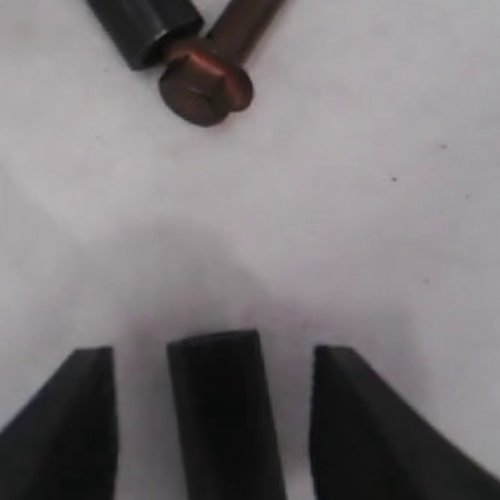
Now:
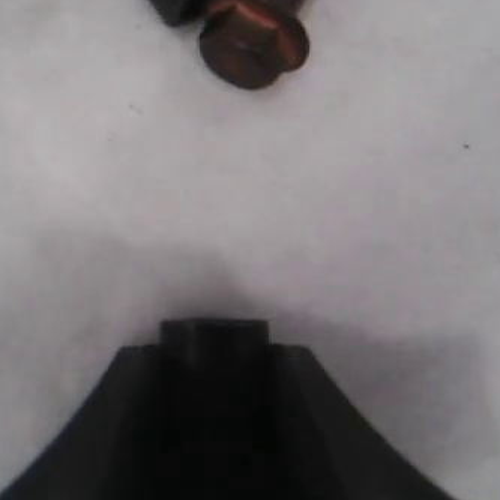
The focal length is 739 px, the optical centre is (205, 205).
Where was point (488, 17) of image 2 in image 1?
[416, 66]
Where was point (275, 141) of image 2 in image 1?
[225, 171]
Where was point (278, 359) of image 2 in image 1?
on the gripper
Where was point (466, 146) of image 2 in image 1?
[394, 178]
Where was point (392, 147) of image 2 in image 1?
[329, 178]
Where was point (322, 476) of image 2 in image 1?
on the gripper
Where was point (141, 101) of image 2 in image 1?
[108, 133]
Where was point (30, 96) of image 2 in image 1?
[10, 128]
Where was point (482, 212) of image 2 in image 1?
[408, 236]
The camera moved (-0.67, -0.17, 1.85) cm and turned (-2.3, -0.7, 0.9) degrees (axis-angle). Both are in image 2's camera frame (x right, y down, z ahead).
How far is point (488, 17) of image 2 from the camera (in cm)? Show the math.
In image 1: (416, 66)
Lens distortion: small
With the camera's turn undone = (416, 66) rotated by (2.3, 0.7, -0.9) degrees = (425, 31)
Shift in x = 425 - 488 = -63 px
Pixels from centre = 425 - 205 = 220 px
Depth = (focal length * move right - pixels from centre * move ahead) / shift = (739 * (-0.67) - 220 * 1.85) / (-63) = (-495.13 - 407) / (-63) = -902.13 / (-63) = 14.3 cm
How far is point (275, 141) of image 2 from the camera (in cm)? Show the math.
In image 1: (225, 171)
Lens distortion: small
With the camera's turn undone = (225, 171) rotated by (2.3, 0.7, -0.9) degrees = (233, 141)
Shift in x = 233 - 275 = -42 px
Pixels from centre = 233 - 205 = 28 px
Depth = (focal length * move right - pixels from centre * move ahead) / shift = (739 * (-0.67) - 28 * 1.85) / (-42) = (-495.13 - 51.8) / (-42) = -546.93 / (-42) = 13.0 cm
